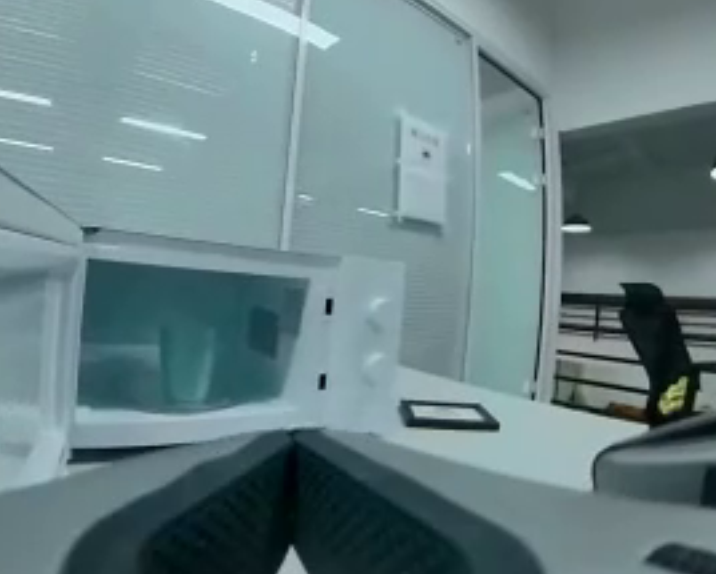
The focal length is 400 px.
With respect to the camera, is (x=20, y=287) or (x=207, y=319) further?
(x=207, y=319)

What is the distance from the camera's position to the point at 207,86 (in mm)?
1057

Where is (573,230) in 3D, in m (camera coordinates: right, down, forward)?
(2.003, -0.480, 3.602)

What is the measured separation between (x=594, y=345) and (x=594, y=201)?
132.2cm

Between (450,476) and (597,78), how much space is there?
3.354m

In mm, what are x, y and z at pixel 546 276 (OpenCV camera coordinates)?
(1262, -54, 2658)

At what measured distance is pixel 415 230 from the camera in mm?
1703

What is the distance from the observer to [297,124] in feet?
4.188

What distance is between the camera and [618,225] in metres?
3.440

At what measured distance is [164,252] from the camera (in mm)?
398

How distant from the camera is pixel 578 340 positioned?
3445mm

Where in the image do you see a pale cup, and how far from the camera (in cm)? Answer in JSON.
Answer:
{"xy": [191, 353], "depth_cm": 45.7}

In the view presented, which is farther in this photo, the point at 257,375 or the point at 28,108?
the point at 28,108

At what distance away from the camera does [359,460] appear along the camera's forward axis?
0.315 feet

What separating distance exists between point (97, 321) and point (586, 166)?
4.219m

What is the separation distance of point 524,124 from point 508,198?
607mm

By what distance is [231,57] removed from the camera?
1.100 metres

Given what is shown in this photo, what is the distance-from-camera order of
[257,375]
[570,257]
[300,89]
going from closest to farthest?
[257,375] → [300,89] → [570,257]
